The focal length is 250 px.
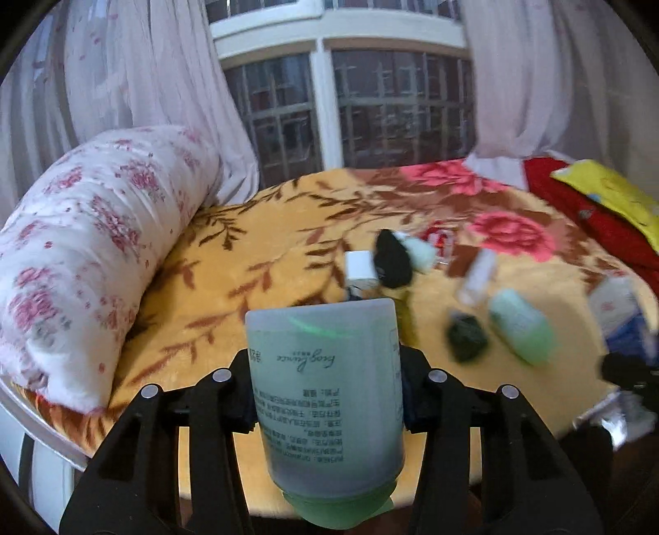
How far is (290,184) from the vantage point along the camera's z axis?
25.34 inches

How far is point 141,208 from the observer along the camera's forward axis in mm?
291

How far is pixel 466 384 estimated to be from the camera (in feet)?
0.58

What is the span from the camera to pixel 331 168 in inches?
26.23

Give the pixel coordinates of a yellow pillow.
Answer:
(610, 191)

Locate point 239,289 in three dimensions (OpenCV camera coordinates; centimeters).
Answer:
(-13.1, 3.2, 34.5)

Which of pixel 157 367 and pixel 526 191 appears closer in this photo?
pixel 157 367

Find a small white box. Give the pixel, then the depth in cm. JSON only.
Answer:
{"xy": [359, 270], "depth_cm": 33.9}

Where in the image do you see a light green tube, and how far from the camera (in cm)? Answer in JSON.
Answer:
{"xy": [521, 329], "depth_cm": 18.0}

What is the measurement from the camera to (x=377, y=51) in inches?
21.92

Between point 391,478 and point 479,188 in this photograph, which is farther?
point 479,188

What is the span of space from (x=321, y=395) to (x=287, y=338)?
1.9 centimetres

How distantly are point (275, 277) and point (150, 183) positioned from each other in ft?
0.86

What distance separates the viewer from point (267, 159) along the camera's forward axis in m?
0.76

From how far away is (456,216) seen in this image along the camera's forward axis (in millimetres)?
469

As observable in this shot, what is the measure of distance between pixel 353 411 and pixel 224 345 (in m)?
0.24

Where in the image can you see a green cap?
(339, 510)

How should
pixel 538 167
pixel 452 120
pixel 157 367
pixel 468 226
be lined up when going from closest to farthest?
pixel 157 367 < pixel 468 226 < pixel 538 167 < pixel 452 120

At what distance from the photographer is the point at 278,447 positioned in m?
0.07

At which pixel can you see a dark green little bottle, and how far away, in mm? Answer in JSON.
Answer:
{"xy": [466, 336], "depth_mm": 197}

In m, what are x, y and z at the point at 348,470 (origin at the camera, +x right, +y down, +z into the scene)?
(0.005, 0.064, 0.061)

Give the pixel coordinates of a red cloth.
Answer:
(593, 218)

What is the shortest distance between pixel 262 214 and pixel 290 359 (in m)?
0.52
